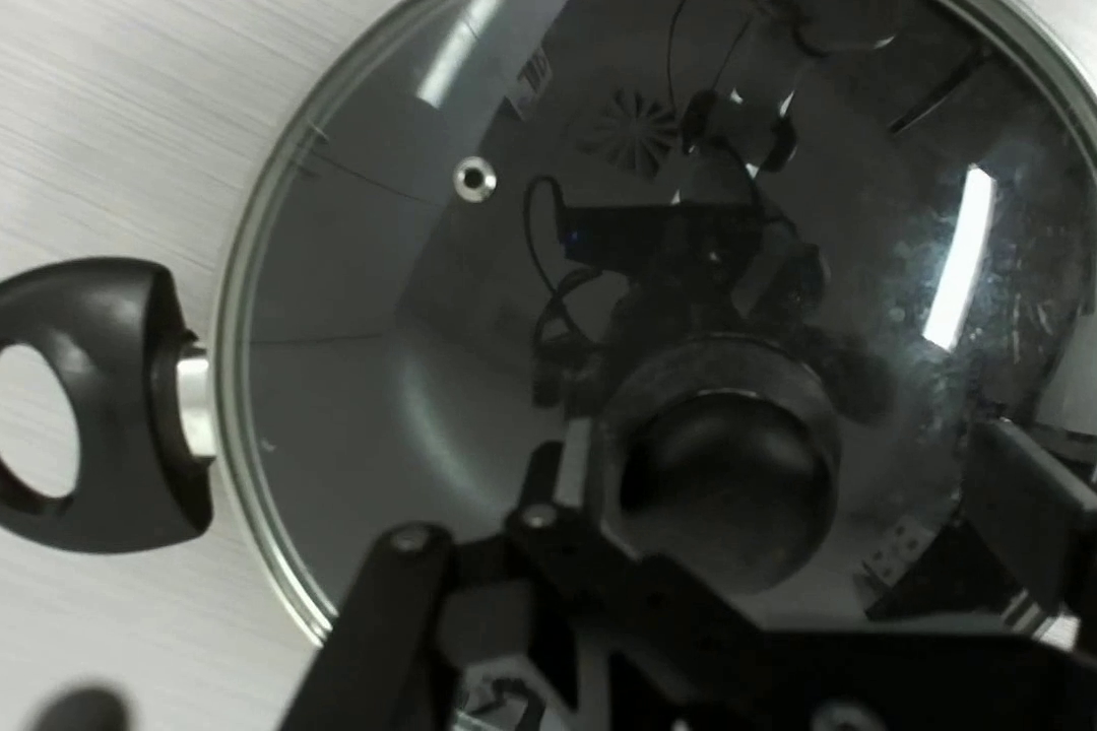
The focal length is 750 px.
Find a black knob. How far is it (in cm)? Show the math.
Pixel: (724, 486)
Edges: (632, 440), (823, 532)
Span in pixels = √((823 - 632)² + (532 - 440)²) = 212 px
Physical span ≈ 4.2 cm
Depth = focal length · physical span / span in pixels = 750 · 4.2 / 212 = 14.9 cm
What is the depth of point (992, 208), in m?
0.178
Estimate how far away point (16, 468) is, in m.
0.325
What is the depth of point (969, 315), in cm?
18.1
